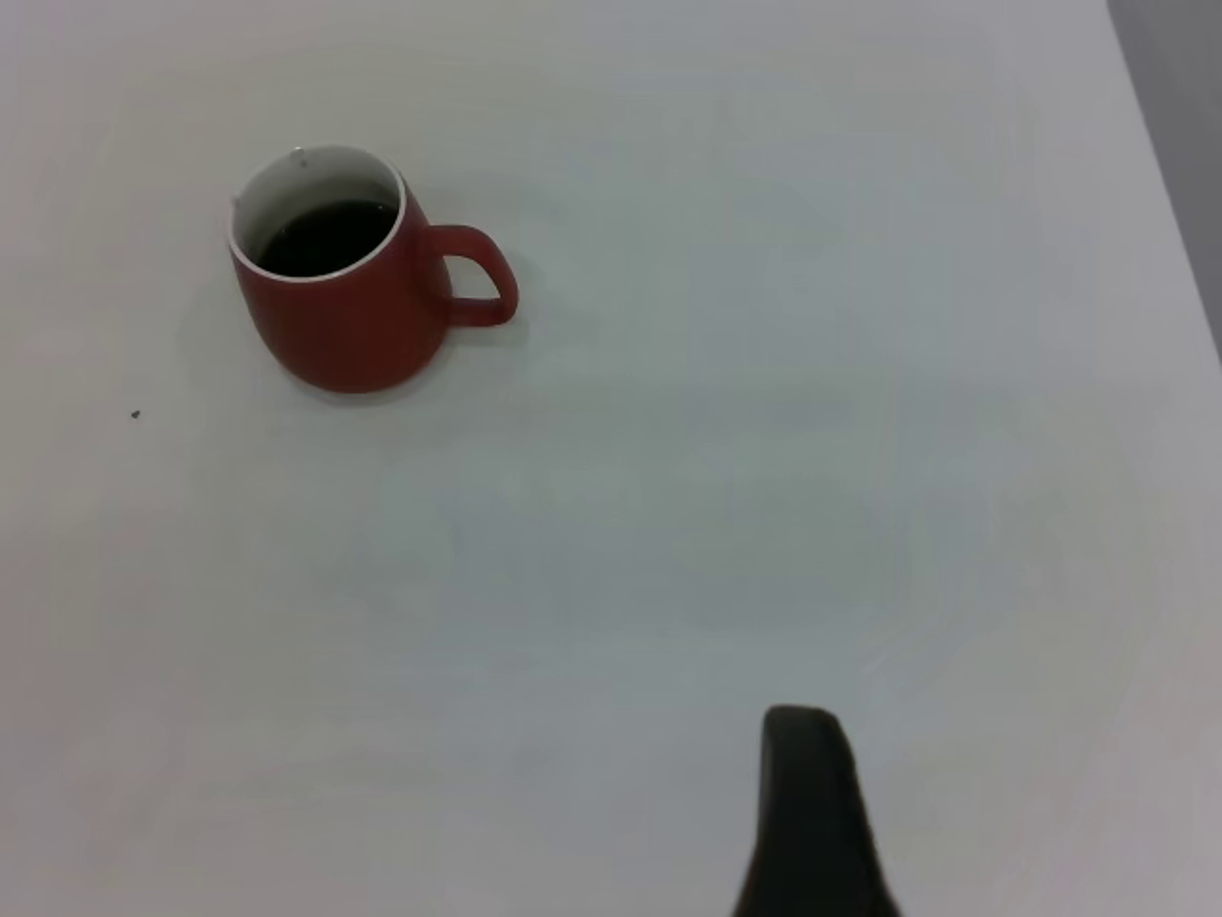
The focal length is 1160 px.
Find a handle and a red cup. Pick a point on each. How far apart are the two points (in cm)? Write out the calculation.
Handle: at (443, 239), depth ~ 54.7 cm
Red cup: at (363, 325), depth ~ 53.3 cm
Offset across the image ~ 5.5 cm
Depth offset = 54.7 - 53.3 = 1.4 cm
Distance = sqrt(offset across the image**2 + depth offset**2) = sqrt(5.5**2 + 1.4**2) = 5.7 cm
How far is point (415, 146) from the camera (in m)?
0.658
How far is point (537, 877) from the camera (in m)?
0.469
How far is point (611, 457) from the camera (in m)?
0.558
